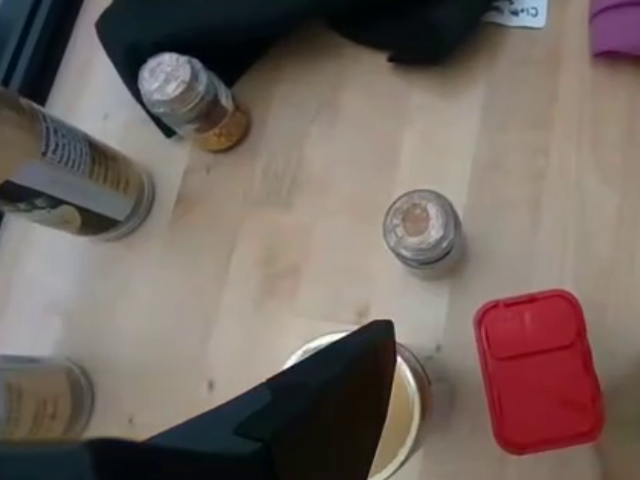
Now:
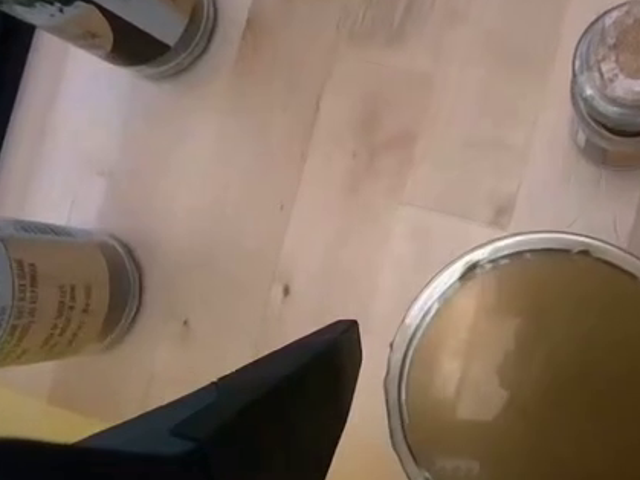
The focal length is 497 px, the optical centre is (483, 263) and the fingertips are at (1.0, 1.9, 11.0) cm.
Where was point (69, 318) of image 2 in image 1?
[41, 424]
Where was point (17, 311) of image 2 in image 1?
[7, 420]
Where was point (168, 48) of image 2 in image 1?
[119, 222]
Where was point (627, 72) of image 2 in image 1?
[409, 233]
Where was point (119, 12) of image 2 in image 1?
[87, 206]
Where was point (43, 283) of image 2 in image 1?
[25, 399]
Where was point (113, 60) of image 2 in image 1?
[77, 233]
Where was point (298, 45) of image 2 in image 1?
[216, 211]
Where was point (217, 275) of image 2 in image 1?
[156, 380]
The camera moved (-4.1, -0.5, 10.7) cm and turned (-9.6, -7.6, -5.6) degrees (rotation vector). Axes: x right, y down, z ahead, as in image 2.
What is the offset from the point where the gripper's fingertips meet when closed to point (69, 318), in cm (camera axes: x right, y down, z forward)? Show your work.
Same point in image 1: (41, 424)
Lens distortion: small
Corrected for the turn = (41, 424) rotated by (9.6, 7.6, 5.6) degrees = (150, 290)
Disparity in x = 150 − 69 = 81 px
Pixels from centre = 150 − 483 = -333 px
Depth = (focal length × move right − pixels from centre × move ahead) / disparity = (497 × (-4.1) − (-333) × 10.7) / 81 = (-2037.7 − (-3563.1)) / 81 = 1525.4 / 81 = 18.8 cm
Right of the camera ≈ -15.9 cm
Down from the camera ≈ 2.1 cm
From the fingertips = (right, down, depth) − fingertips = (-15.9, 2.1, 18.8) − (1.0, 1.9, 11.0) = (-16.9, 0.2, 7.8) cm
Between the fingers? no
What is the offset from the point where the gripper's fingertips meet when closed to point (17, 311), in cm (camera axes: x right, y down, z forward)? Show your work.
Same point in image 1: (7, 420)
Lens distortion: small
Corrected for the turn = (7, 420) rotated by (9.6, 7.6, 5.6) degrees = (123, 283)
Disparity in x = 123 − 17 = 106 px
Pixels from centre = 123 − 483 = -360 px
Depth = (focal length × move right − pixels from centre × move ahead) / disparity = (497 × (-4.1) − (-360) × 10.7) / 106 = (-2037.7 − (-3852)) / 106 = 1814.3 / 106 = 17.1 cm
Right of the camera ≈ -16.3 cm
Down from the camera ≈ 1.7 cm
From the fingertips = (right, down, depth) − fingertips = (-16.3, 1.7, 17.1) − (1.0, 1.9, 11.0) = (-17.3, -0.2, 6.1) cm
Between the fingers? no
